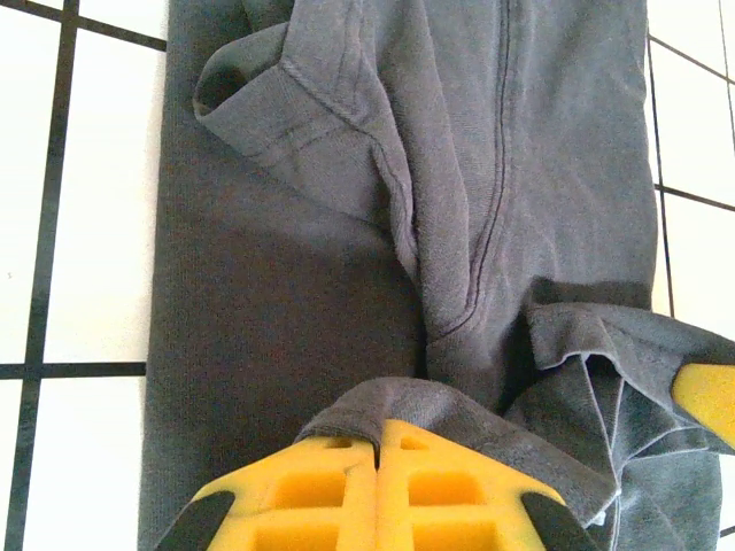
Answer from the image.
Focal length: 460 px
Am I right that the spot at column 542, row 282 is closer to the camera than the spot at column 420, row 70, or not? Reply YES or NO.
NO
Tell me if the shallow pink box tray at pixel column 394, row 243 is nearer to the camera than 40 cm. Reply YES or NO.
shallow pink box tray not visible
